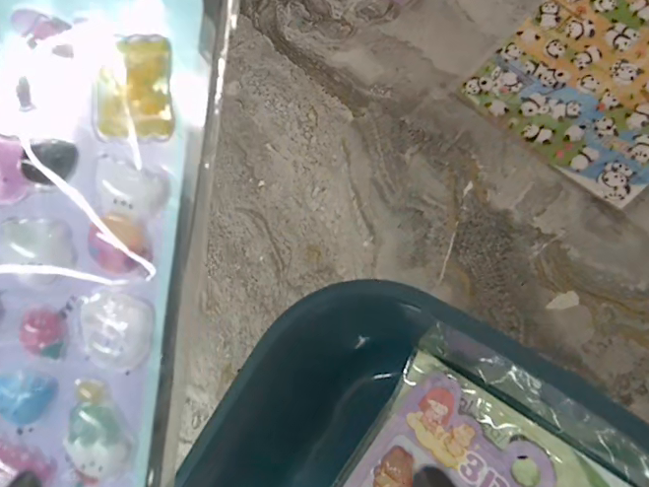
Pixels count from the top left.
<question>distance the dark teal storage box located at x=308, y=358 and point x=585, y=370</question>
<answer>The distance separating the dark teal storage box located at x=308, y=358 and point x=585, y=370 is roughly 10.9 cm.</answer>
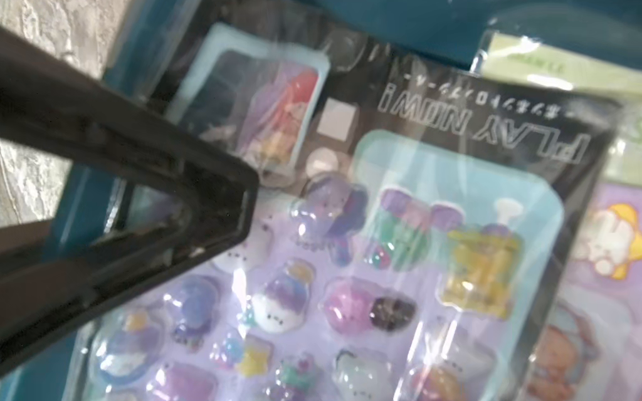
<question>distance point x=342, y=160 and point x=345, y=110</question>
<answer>The distance separating point x=342, y=160 and point x=345, y=110 is roughly 1.0 cm.</answer>
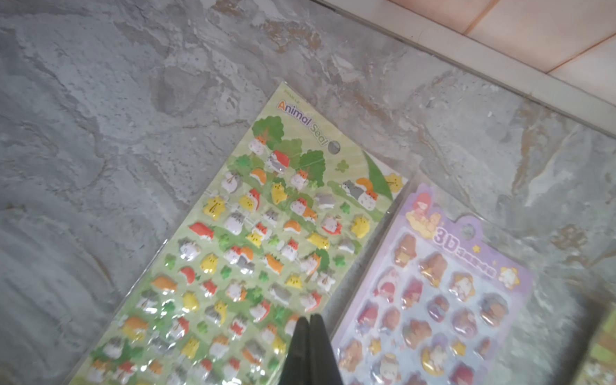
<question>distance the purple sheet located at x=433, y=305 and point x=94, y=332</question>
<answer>The distance separating the purple sheet located at x=433, y=305 and point x=94, y=332 is roughly 20.3 cm.</answer>
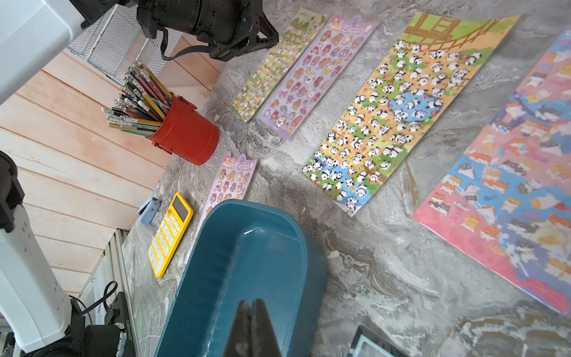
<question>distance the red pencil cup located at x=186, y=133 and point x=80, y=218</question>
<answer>The distance separating the red pencil cup located at x=186, y=133 and point x=80, y=218 is roughly 44.3 cm.</answer>
